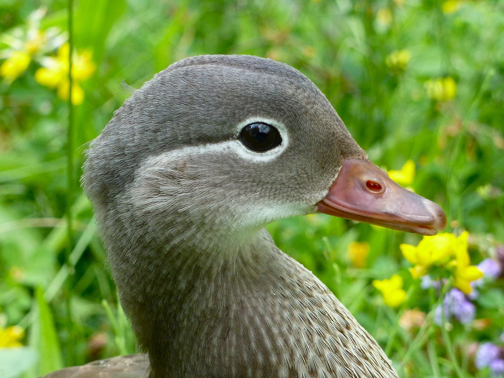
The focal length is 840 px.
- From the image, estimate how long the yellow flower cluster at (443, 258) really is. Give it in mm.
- 23 mm
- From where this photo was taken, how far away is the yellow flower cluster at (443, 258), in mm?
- 226 mm
